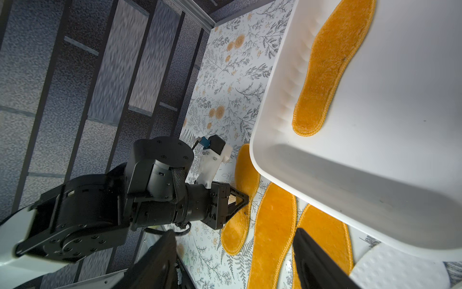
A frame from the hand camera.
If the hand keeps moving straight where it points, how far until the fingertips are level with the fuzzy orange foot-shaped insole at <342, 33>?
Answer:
approximately 25.4cm
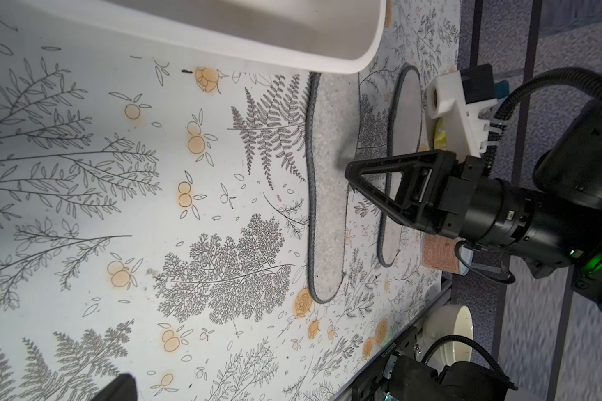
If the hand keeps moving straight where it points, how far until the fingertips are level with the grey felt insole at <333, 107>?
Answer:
approximately 24.5cm
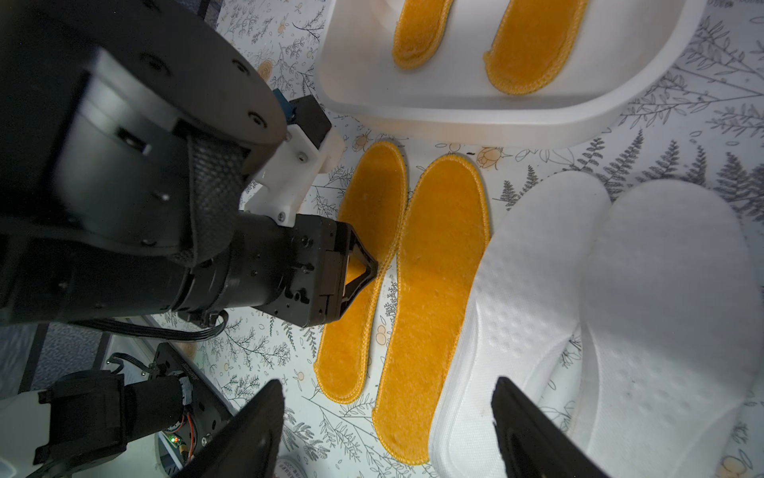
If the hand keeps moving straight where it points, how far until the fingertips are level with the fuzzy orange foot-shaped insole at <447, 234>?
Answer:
approximately 14.3cm
